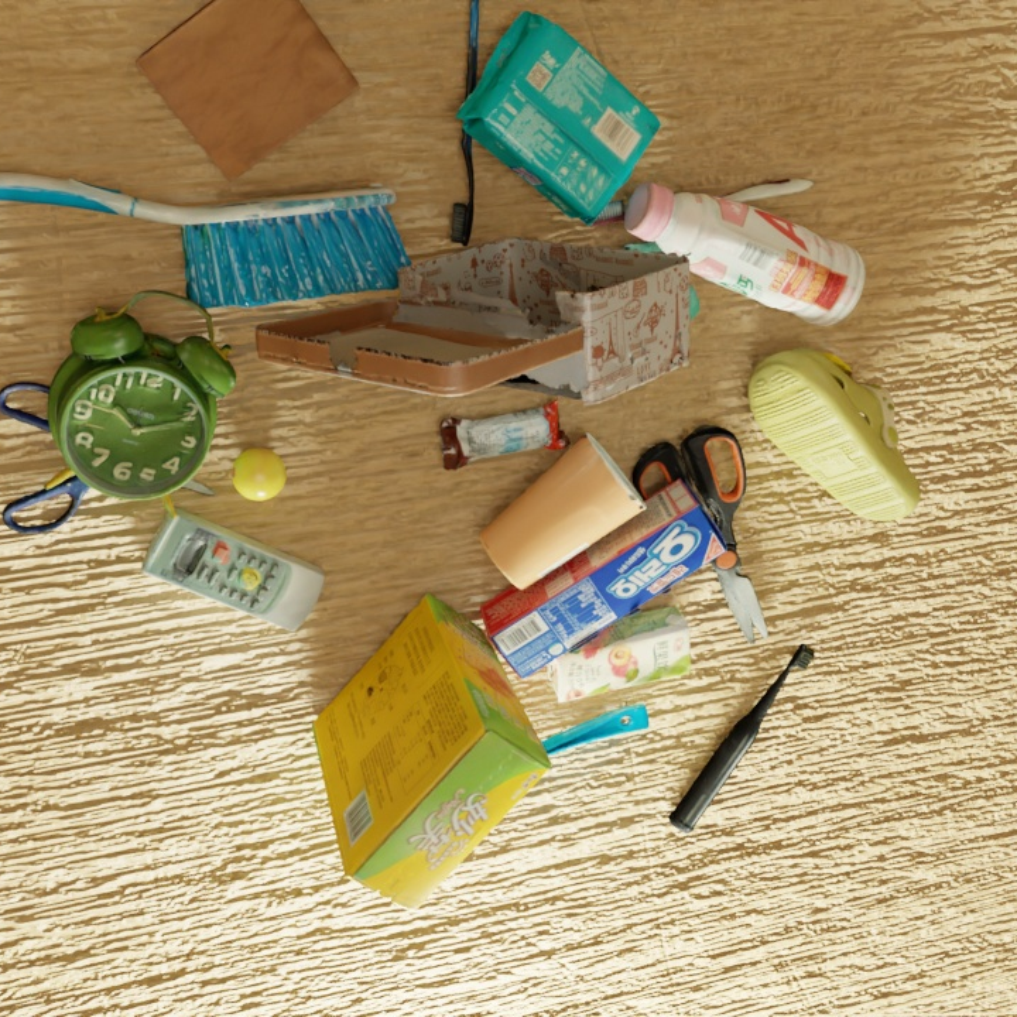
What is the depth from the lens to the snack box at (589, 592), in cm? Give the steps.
Edges: (495, 649), (707, 513)
True size across the line of sight ≈ 20.9 cm
Apparent size = √((707 − 495)² + (649 − 513)²) = 252 px
Focal length ≈ 1300 px
Depth = focal length × true size / apparent size = 1300 × 20.9 / 252 = 107.8 cm
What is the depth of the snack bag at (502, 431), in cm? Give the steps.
Edges: (441, 445), (560, 422)
True size across the line of sight ≈ 9.6 cm
Apparent size = √((560 − 441)² + (445 − 422)²) = 121 px
Depth = focal length × true size / apparent size = 1300 × 9.6 / 121 = 103.1 cm
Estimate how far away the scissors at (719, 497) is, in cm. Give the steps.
Edges: (639, 458), (768, 634)
True size across the line of sight ≈ 19.1 cm
Apparent size = √((768 − 639)² + (634 − 458)²) = 218 px
Depth = focal length × true size / apparent size = 1300 × 19.1 / 218 = 113.9 cm
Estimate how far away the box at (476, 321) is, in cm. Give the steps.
Edges: (256, 326), (690, 351)
True size across the line of sight ≈ 28.9 cm
Apparent size = √((690 − 256)² + (351 − 326)²) = 435 px
Depth = focal length × true size / apparent size = 1300 × 28.9 / 435 = 86.4 cm
